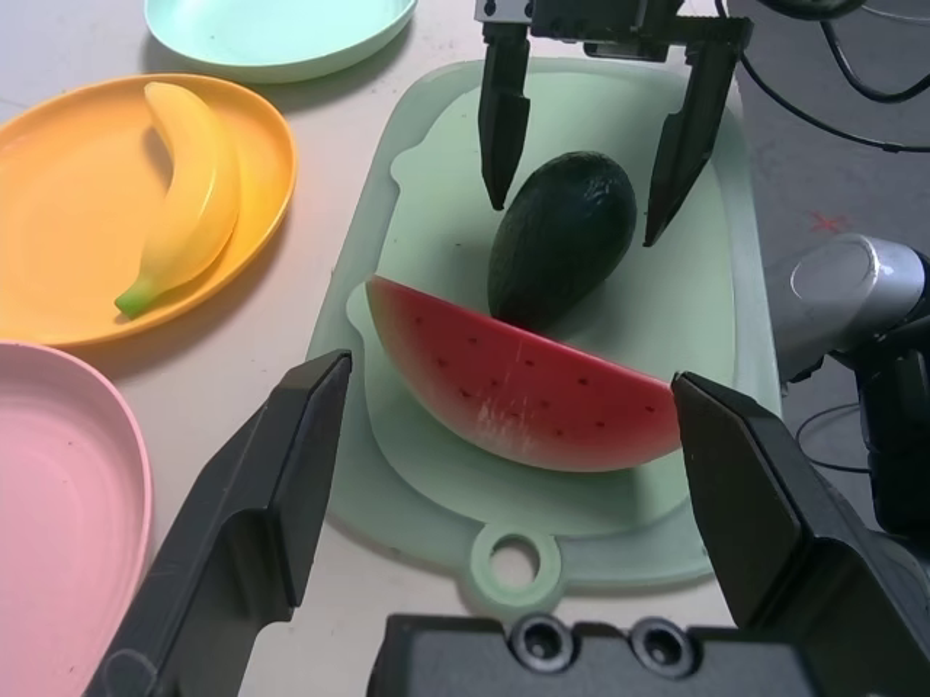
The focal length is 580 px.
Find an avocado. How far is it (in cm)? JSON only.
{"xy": [567, 228], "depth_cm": 24.0}
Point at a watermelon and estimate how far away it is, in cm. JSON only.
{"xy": [547, 405], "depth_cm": 20.5}
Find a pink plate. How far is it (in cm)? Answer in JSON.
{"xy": [76, 475], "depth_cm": 24.0}
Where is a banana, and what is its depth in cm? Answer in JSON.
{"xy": [189, 235], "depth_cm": 28.5}
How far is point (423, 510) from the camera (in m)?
0.23
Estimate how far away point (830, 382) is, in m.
1.04
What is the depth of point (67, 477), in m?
0.24
